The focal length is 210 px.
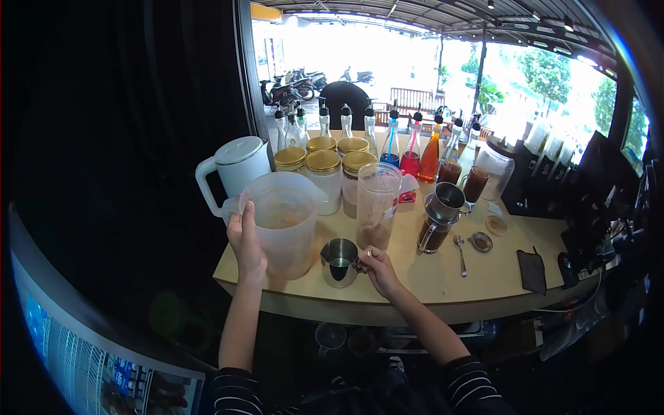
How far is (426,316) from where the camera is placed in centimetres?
34.8

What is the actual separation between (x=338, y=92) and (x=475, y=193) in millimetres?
944

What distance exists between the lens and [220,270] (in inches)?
18.96

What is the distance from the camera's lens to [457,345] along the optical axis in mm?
293

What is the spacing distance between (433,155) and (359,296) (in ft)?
1.755

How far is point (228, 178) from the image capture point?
47.6 centimetres

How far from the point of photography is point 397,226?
58.5 cm

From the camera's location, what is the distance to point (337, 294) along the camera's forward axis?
0.460 meters

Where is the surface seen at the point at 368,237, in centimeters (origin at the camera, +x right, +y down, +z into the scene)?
(7.6, 5.4, 49.1)

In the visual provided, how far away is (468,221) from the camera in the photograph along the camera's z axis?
0.578m

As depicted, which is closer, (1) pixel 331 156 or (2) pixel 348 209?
(1) pixel 331 156

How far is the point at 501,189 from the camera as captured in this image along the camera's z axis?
62.8 centimetres

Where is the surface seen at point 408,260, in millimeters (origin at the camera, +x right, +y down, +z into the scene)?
(182, 117, 504)

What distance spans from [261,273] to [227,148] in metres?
0.336

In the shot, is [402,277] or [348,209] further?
[348,209]

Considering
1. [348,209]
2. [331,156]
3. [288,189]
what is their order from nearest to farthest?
[288,189], [331,156], [348,209]

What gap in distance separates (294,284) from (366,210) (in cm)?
23.8

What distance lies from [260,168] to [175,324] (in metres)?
1.156

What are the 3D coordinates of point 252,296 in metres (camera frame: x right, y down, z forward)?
(-0.132, 0.130, 0.297)

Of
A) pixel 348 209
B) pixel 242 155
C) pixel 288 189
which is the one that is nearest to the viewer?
pixel 288 189

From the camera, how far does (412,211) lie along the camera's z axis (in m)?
0.615

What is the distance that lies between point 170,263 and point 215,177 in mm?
791

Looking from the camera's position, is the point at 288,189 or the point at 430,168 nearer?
the point at 288,189
